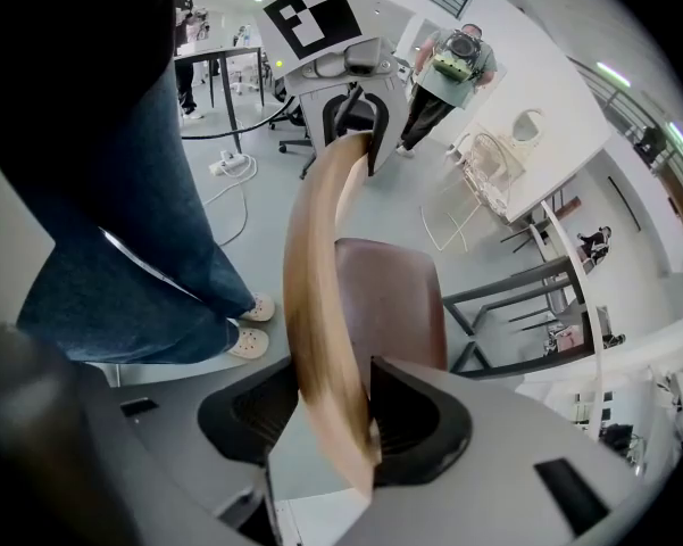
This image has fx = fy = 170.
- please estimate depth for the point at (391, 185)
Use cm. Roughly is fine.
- about 128cm
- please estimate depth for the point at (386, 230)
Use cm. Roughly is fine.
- about 107cm
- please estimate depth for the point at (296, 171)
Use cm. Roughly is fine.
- about 102cm
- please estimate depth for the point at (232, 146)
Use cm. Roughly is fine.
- about 97cm
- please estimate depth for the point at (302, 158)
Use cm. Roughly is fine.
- about 109cm
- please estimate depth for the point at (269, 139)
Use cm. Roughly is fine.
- about 110cm
